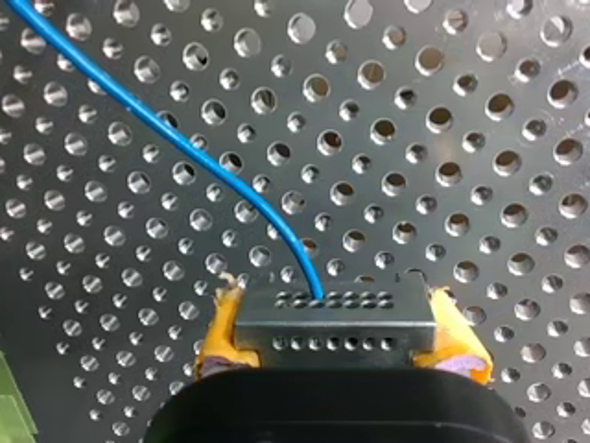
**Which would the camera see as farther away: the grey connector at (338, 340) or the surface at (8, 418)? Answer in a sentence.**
Of the two, the grey connector at (338, 340) and the surface at (8, 418), the farther is the surface at (8, 418).

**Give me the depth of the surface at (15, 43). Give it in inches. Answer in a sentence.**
Along the camera's viewing axis, the surface at (15, 43) is 9 in out.

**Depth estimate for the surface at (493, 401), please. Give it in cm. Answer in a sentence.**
The distance from the camera to the surface at (493, 401) is 9 cm.

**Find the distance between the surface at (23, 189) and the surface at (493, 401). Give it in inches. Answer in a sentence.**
As the crow flies, the surface at (23, 189) to the surface at (493, 401) is 9 in.

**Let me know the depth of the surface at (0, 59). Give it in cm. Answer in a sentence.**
Measured from the camera, the surface at (0, 59) is 22 cm away.

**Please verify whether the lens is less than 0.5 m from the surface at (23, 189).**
yes

